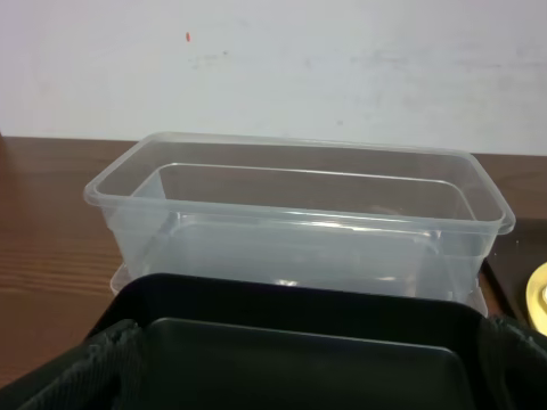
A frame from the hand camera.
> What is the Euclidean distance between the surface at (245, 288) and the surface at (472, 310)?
165 millimeters.
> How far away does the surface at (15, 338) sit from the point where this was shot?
303 millimeters.
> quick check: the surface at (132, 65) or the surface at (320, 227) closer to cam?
The surface at (320, 227).
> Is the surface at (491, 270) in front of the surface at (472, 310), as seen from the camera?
No.
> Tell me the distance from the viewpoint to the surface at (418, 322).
265 millimeters.
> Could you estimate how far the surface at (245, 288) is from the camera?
283 millimeters.
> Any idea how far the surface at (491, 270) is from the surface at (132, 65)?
560 millimeters.
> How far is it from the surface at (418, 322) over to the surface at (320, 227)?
104 millimeters.
